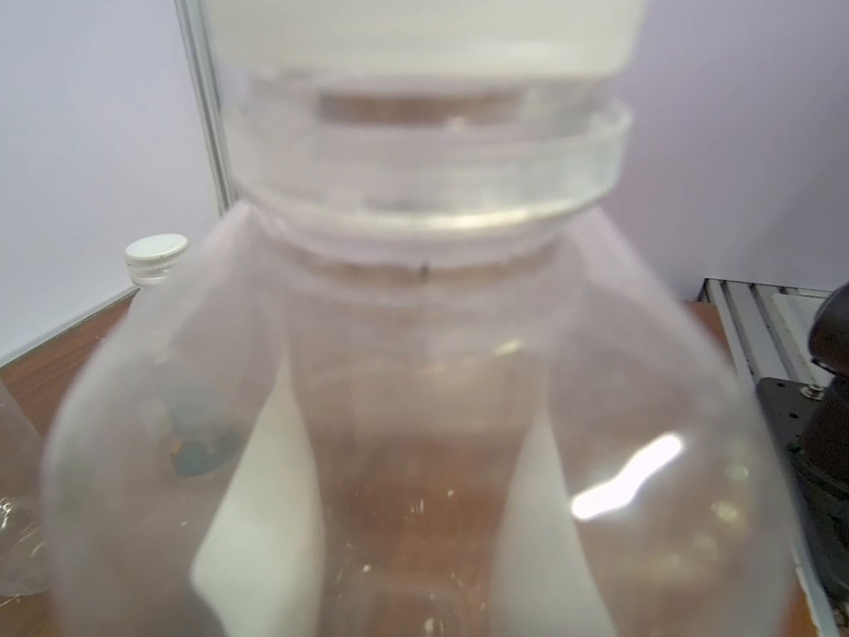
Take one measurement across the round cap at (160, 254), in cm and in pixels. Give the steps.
Actual span ~ 4.0 cm
Edge pixels: (127, 271), (188, 241)
Apparent span = sqrt((188 - 127)**2 + (271 - 241)**2) = 68 px
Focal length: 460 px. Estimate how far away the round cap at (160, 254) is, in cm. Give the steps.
Distance = focal length * actual span / apparent span = 460 * 4.0 / 68 = 27.1 cm
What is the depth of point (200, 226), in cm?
70.7
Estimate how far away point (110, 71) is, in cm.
54.0
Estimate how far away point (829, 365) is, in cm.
26.9
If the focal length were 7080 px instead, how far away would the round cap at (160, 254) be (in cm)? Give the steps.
Distance = focal length * actual span / apparent span = 7080 * 4.0 / 68 = 416.5 cm
